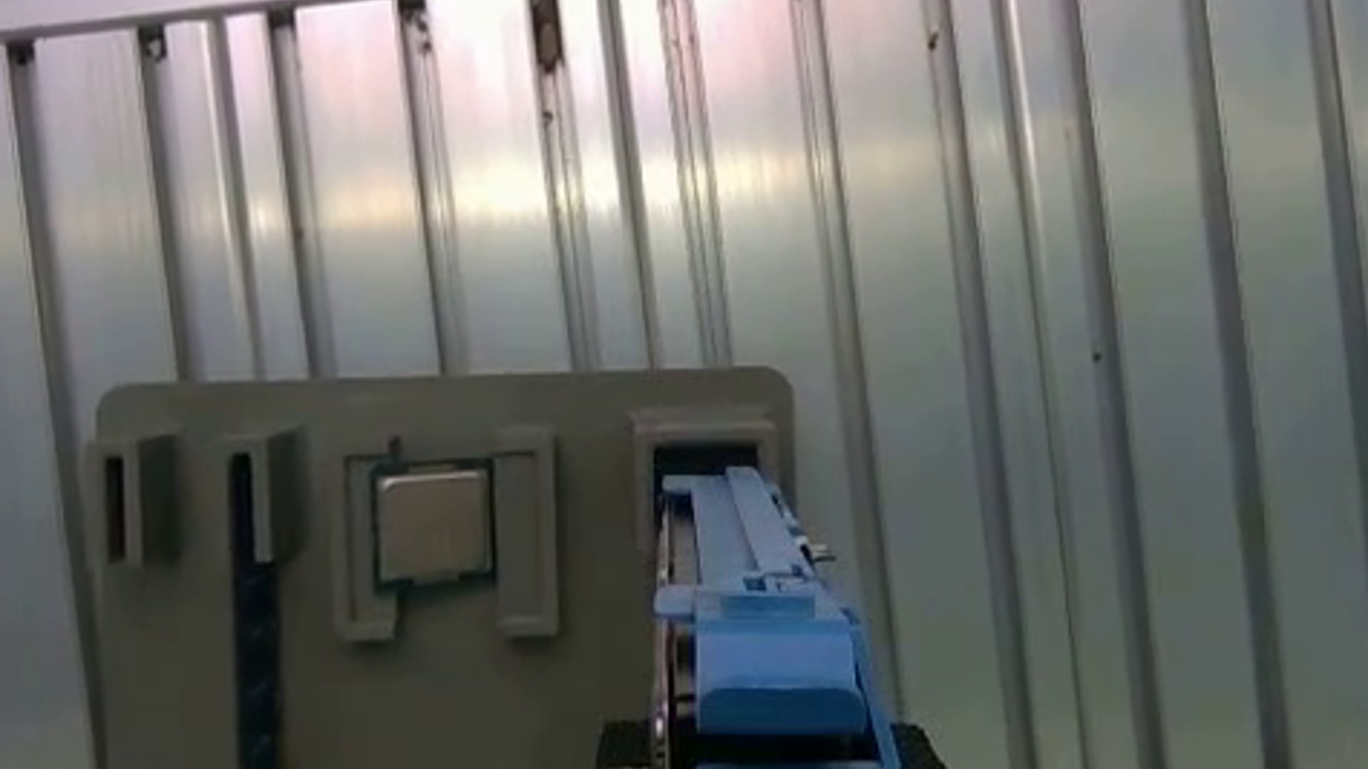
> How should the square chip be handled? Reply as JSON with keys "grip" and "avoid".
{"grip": "hold gently by the edges", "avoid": "touching the contacts or squeezing hard"}
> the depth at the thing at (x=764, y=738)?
12.2 cm
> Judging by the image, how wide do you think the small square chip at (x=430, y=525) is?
3.3 cm
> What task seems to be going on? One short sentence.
Computer parts seem to be being placed into or taken from a holder.
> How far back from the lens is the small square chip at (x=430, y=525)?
32.8 cm
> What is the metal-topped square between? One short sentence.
It sits between two raised brackets on the grey-brown panel.
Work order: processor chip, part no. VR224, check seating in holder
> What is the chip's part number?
Part no. VR224
